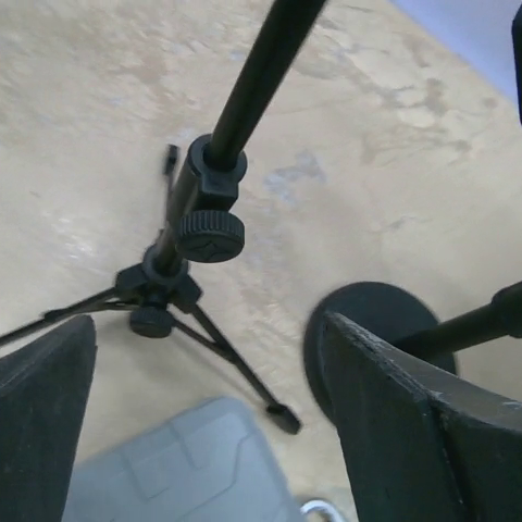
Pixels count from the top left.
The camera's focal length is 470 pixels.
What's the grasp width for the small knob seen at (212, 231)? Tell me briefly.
Probably around 0.021 meters.
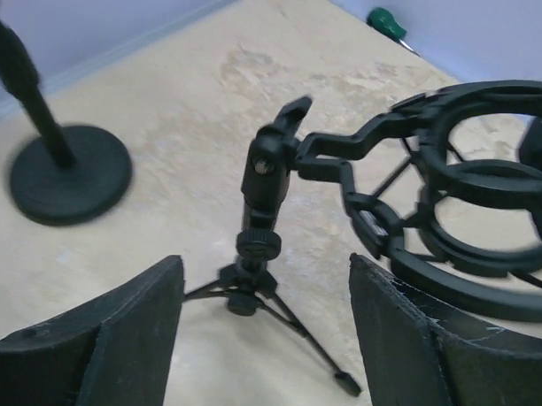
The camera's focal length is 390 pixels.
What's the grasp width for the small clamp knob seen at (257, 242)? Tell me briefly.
Probably around 0.022 meters.
